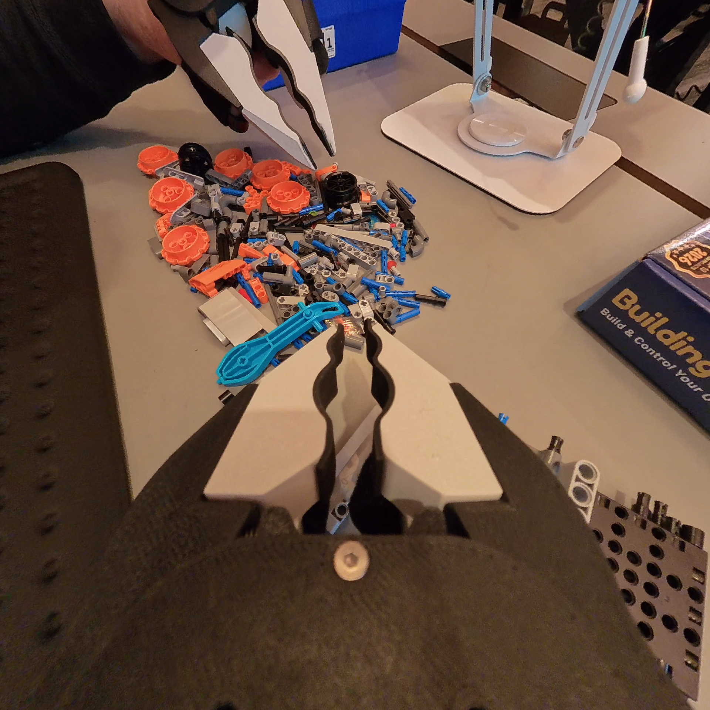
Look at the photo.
Q: The black mat located at (42, 307) and the blue bin located at (361, 30): which of them is farther from the lens?
A: That would be the blue bin.
Q: Where along the depth axis is the perforated grey plate located at (653, 576), counting from the camera? No need to be exact.
A: Its depth is about 132 mm.
Q: Determine the distance from the spot at (408, 245) to the blue bin located at (361, 30). No need to be exact.
A: roughly 371 mm
Q: Going by depth from the camera, is the spot at (379, 107) the nearer one relative to the spot at (77, 232)? Write 1 for yes and 0 for no.
A: 0
Q: Determine the additional camera distance of the spot at (408, 245) over the spot at (39, 528). No need to be exact.
A: Roughly 112 mm.
